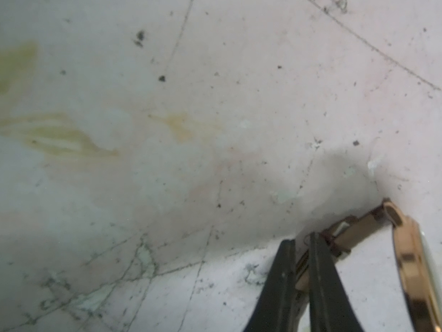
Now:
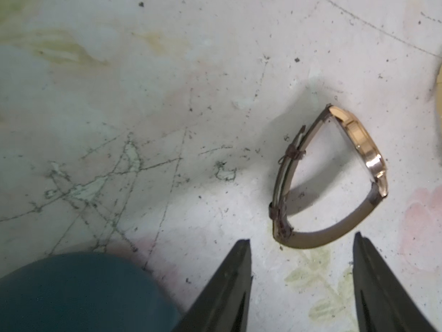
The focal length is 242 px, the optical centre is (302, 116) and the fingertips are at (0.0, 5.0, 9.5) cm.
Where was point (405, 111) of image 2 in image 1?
out of view
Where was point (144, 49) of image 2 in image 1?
[164, 135]
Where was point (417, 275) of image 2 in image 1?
out of view
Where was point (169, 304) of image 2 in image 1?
out of view
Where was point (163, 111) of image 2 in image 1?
[185, 208]
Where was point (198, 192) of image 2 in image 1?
[223, 298]
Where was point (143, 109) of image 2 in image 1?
[160, 206]
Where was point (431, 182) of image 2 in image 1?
out of view
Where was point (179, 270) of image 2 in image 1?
out of view
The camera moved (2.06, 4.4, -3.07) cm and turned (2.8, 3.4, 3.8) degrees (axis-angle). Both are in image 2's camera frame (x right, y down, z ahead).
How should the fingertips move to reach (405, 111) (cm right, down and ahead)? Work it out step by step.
Same point in image 1: out of view, so can't triangulate
Depth: about 15.9 cm
Right of the camera = (x - centre x) * depth / focal length = (405 - 302) * 15.9 / 242 = 6.8 cm
Down from the camera = (y - centre y) * depth / focal length = (111 - 116) * 15.9 / 242 = -0.3 cm
From the fingertips = (right, down, depth) - fingertips = (6.8, -0.3, 15.9) - (0.0, 5.0, 9.5) = (6.8, -5.3, 6.4) cm
Between the fingers? no
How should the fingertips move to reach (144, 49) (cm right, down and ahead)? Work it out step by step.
Same point in image 1: (164, 135)
Lens distortion: small
With the camera's turn undone = (164, 135) rotated by (-2.8, -3.4, -3.8) degrees = (145, 158)
Shift in y = 158 - 49 = 109 px
Pixels from centre = 158 - 116 = 42 px
Depth = (focal length * move down - pixels from centre * move ahead) / shift = (242 * 4.4 - 42 * (-3.07)) / 109 = (1064.8 - (-128.94)) / 109 = 1193.74 / 109 = 11.0 cm
Right of the camera: about -7.2 cm
Down from the camera: about -2.8 cm
From the fingertips = (right, down, depth) - fingertips = (-7.2, -2.8, 11.0) - (0.0, 5.0, 9.5) = (-7.2, -7.8, 1.5) cm
Between the fingers? no
